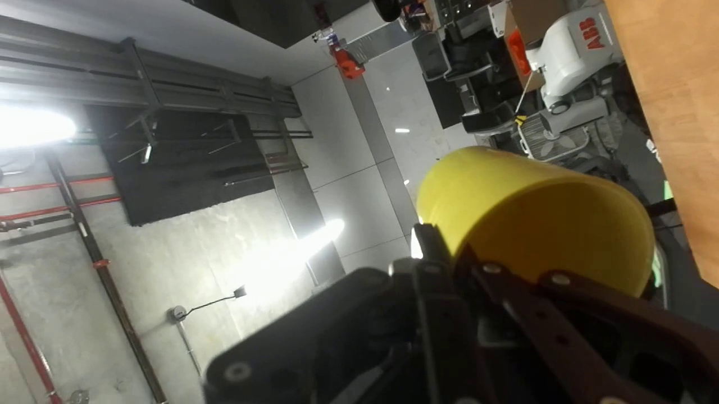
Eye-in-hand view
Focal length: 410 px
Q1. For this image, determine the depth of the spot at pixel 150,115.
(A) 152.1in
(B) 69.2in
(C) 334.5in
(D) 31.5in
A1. (A)

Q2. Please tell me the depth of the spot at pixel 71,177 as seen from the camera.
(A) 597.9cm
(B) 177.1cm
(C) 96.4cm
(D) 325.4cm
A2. (D)

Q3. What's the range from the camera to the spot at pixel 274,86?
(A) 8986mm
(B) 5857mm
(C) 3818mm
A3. (B)

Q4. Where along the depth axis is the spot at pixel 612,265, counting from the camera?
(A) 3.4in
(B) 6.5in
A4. (B)

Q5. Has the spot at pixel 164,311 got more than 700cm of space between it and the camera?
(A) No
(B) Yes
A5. (A)

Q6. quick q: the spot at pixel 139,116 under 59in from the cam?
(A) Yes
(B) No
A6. (B)

